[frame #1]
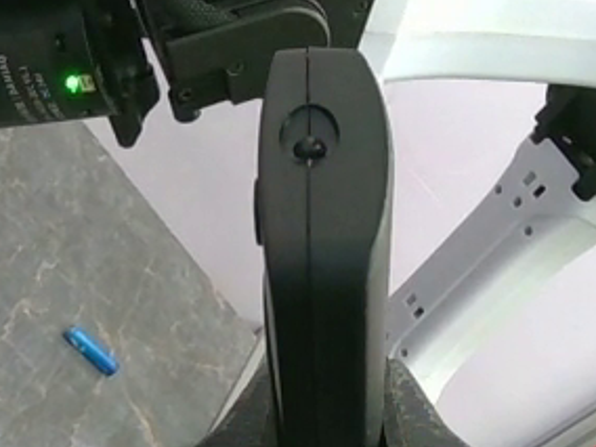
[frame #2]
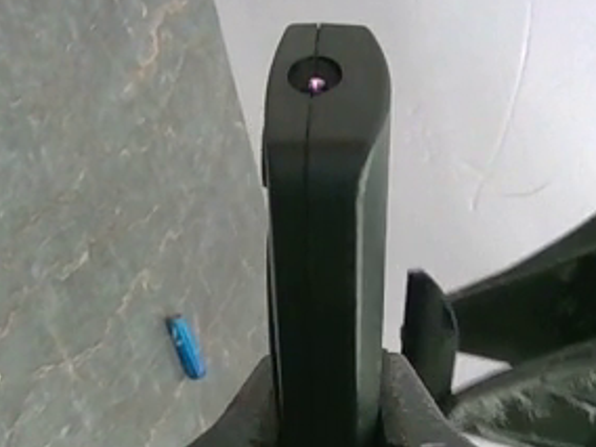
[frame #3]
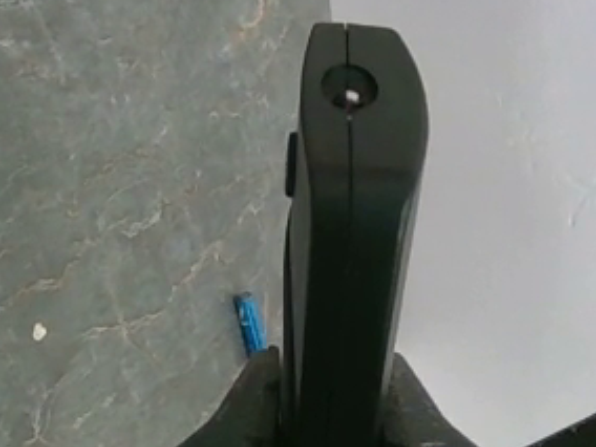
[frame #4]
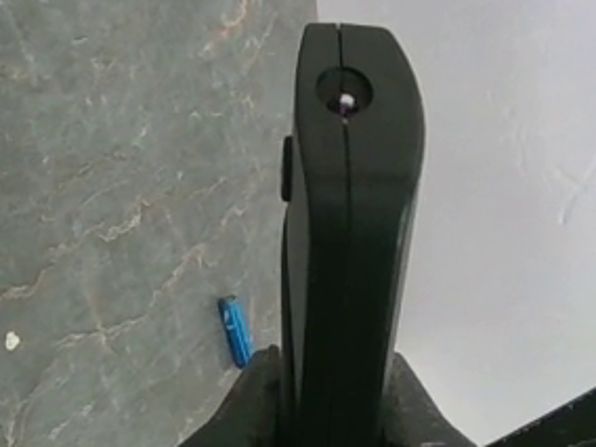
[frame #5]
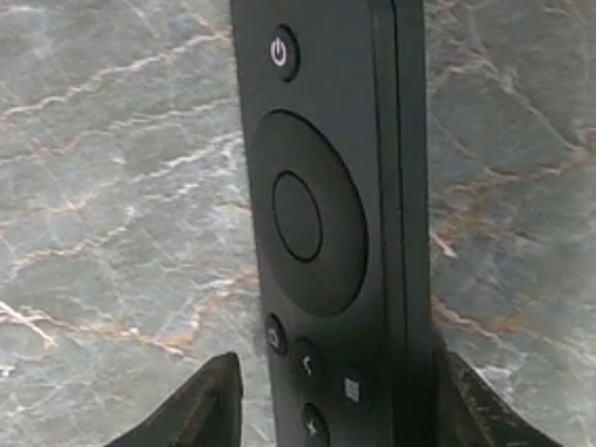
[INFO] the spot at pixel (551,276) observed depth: 14 cm.
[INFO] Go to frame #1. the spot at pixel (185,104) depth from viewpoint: 28 cm.
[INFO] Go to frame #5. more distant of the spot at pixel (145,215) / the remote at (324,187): The spot at pixel (145,215).
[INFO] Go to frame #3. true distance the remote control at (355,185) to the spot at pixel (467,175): 67 cm.
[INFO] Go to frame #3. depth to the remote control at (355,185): 8 cm.
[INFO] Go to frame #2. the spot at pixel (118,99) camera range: 50 cm.
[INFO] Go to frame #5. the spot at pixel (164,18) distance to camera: 14 cm.
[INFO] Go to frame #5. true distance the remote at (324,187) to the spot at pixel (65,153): 6 cm.
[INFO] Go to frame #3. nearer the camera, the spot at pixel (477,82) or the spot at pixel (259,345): The spot at pixel (259,345).
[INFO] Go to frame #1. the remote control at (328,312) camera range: 8 cm.
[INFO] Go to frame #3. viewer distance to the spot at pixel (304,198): 8 cm.
